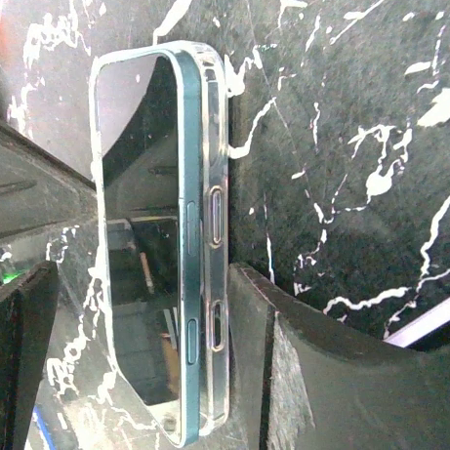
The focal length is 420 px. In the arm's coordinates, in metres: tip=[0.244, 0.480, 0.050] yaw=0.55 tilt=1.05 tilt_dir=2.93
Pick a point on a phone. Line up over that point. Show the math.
Phone: at (157, 84)
Going straight down, the gripper lands at: (163, 263)
Error right in the picture ≈ -0.001 m
Error up in the picture ≈ 0.063 m
Picture right, in the arm's axes = (cos(yaw), sin(yaw)) = (cos(0.55), sin(0.55)) = (0.853, 0.523)
Picture up, in the arm's axes = (-sin(yaw), cos(yaw)) = (-0.523, 0.853)
Move = error right · picture right + error up · picture up = -0.001 · (0.853, 0.523) + 0.063 · (-0.523, 0.853) = (-0.034, 0.053) m
New position = tip + move = (0.244, 0.480) + (-0.034, 0.053) = (0.210, 0.533) m
Distance to move = √((-0.034)² + 0.053²) = 0.063 m
Already lined up (within 0.02 m)? 0.063 ≥ 0.02, so no
